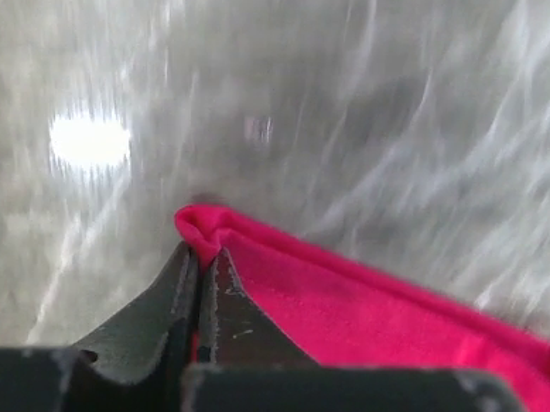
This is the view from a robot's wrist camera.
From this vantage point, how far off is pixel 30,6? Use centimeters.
The camera is 11.9 cm from pixel 30,6.

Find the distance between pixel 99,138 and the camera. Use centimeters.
Maybe 13.5 cm.

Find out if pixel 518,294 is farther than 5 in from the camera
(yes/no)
yes

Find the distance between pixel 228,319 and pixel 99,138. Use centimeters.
Just about 6.6 cm.

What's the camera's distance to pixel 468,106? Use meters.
About 0.140 m.

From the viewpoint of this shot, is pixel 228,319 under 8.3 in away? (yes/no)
yes

